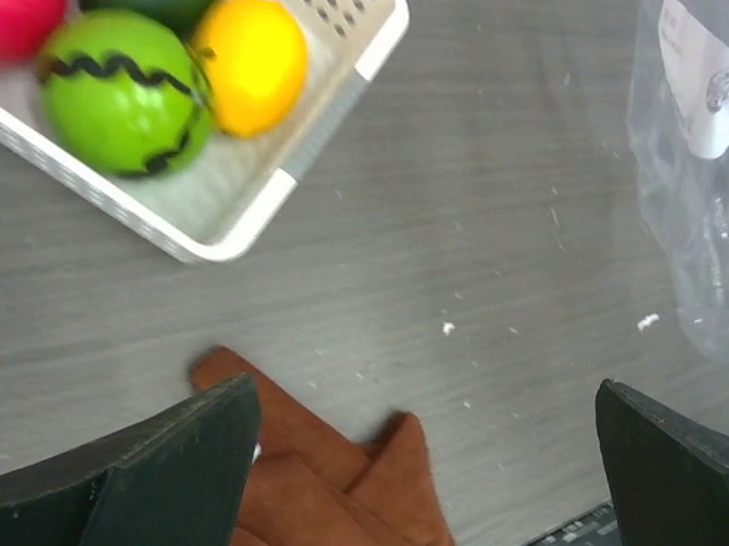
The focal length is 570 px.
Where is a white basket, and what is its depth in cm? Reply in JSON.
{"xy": [205, 212], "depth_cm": 35.8}
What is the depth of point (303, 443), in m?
0.37
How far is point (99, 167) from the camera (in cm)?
28.6
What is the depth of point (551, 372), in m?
0.50
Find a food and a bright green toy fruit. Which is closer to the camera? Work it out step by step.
Food: at (250, 44), depth ≈ 32.0 cm
Bright green toy fruit: at (123, 87), depth ≈ 26.3 cm
Depths: 26.3 < 32.0
Closer to the camera: bright green toy fruit
